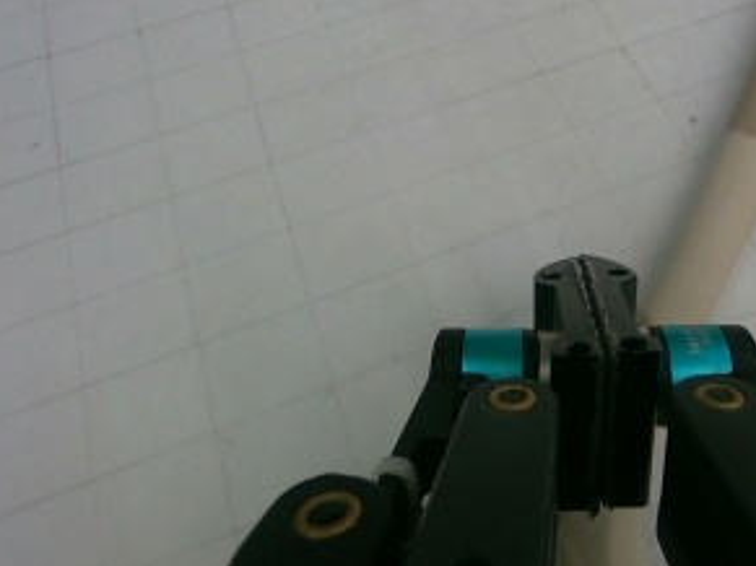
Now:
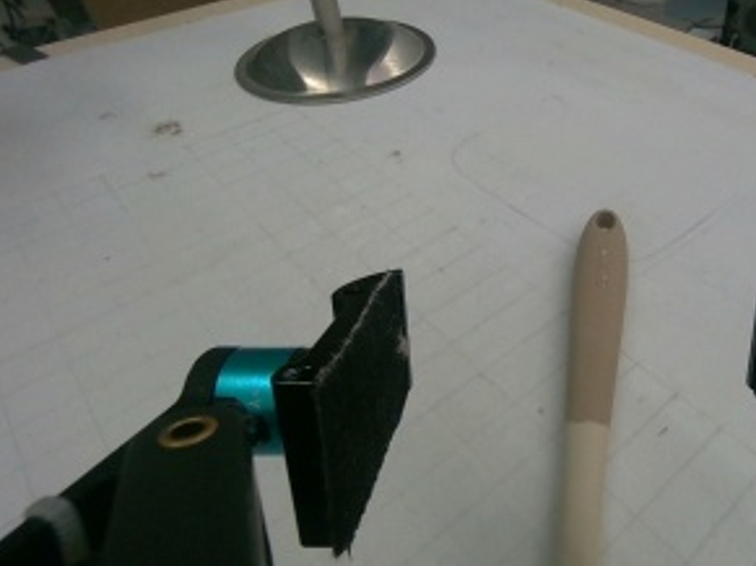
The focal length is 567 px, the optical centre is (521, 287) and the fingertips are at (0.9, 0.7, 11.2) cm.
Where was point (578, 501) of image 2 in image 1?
[707, 230]
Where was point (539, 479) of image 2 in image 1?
[662, 200]
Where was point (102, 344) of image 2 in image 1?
out of view
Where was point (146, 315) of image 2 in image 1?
out of view
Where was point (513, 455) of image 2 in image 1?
[635, 160]
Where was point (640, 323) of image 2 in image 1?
out of view
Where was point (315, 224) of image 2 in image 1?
out of view
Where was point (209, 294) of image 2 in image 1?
out of view
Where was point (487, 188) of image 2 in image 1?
out of view
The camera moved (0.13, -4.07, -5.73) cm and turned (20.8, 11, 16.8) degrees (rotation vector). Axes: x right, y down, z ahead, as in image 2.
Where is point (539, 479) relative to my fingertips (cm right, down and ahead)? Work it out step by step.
Match in image 1: (662, 200)
Lens distortion: small
Without the rotation = (662, 200) rotated by (-20.8, -11, -16.8) degrees = (551, 385)
Shift in y = 385 − 479 = -94 px
Pixels from centre = 385 − 287 = 98 px
Depth = (focal length × move down − pixels from centre × move ahead) ÷ shift = (567 × (-4.07) − 98 × (-5.73)) ÷ (-94) = (-2307.69 − (-561.54)) ÷ (-94) = -1746.15 ÷ (-94) = 18.6 cm
Right of the camera = (x − centre x) × depth ÷ focal length = (539 − 521) × 18.6 ÷ 567 = 0.6 cm
Down from the camera = (y − centre y) × depth ÷ focal length = (479 − 287) × 18.6 ÷ 567 = 6.3 cm
Offset = (right, down, depth) − fingertips = (0.6, 6.3, 18.6) − (0.9, 0.7, 11.2) = (-0.3, 5.6, 7.4) cm
Is that point where the fingertips would close? no
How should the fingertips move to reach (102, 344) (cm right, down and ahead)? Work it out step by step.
Match in image 1: out of view, so can't triangulate
Depth by eye ≈ 23.2 cm
Right of the camera ≈ -17.4 cm
Down from the camera ≈ 2.4 cm
Offset = (right, down, depth) − fingertips = (-17.4, 2.4, 23.2) − (0.9, 0.7, 11.2) = (-18.3, 1.7, 12.0) cm
Is that point where the fingertips would close? no
